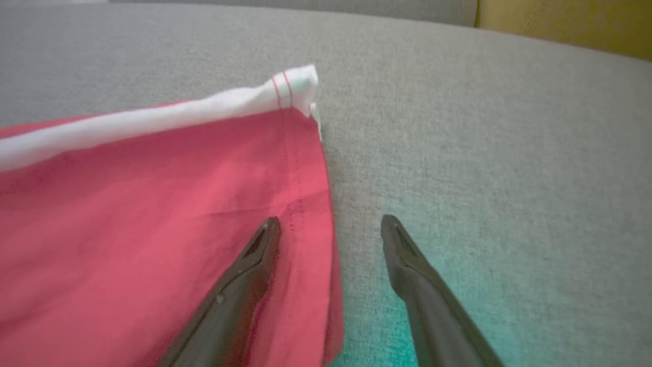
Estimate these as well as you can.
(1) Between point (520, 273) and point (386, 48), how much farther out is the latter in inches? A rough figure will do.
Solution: 3 inches
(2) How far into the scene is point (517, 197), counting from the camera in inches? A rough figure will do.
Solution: 5 inches
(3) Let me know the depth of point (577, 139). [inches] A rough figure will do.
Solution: 5 inches
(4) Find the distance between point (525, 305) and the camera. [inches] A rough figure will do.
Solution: 4 inches
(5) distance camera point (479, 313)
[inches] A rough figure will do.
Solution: 4 inches
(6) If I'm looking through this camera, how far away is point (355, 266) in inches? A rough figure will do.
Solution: 4 inches
